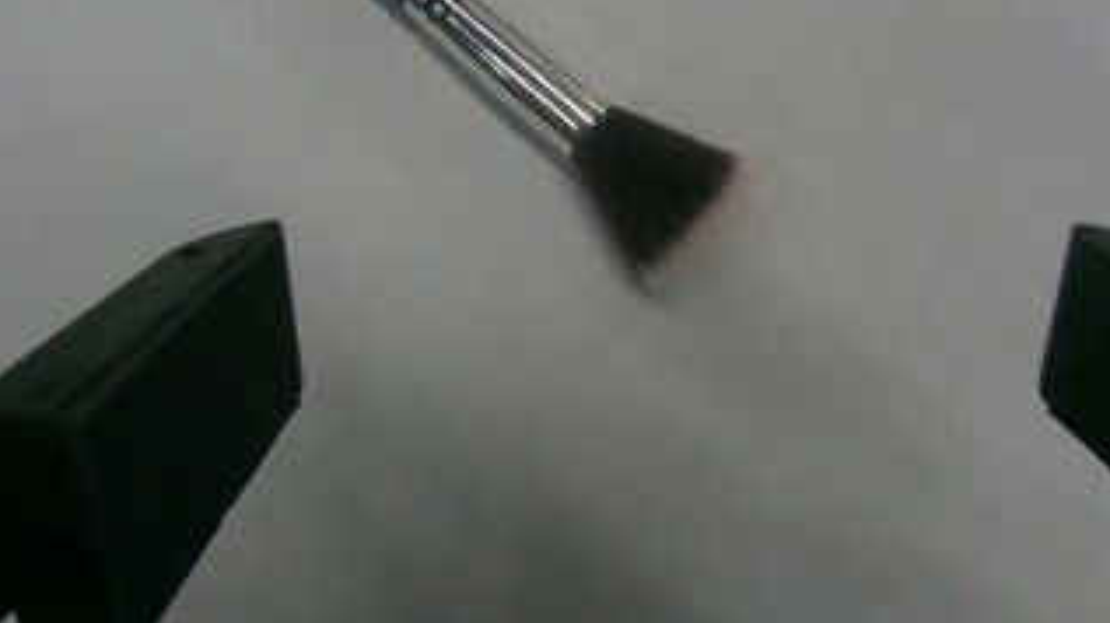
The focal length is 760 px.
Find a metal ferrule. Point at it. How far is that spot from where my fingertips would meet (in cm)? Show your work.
Where the fingertips would meet: at (654, 257), depth ≈ 11.2 cm
Metal ferrule: at (509, 64), depth ≈ 14.9 cm
Forward = object depth - fingertip depth = 14.9 - 11.2 = 3.7 cm
Right of the fingertips ≈ -2.5 cm
Down from the fingertips ≈ -3.5 cm
Straight-line distance = √(forward² + right² + down²) = √(3.7² + (-2.5)² + (-3.5)²) = 5.7 cm
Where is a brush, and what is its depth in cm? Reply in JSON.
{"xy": [663, 183], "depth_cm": 13.6}
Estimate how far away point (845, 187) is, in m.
0.152
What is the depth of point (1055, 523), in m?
0.142
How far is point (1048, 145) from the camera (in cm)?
15.2
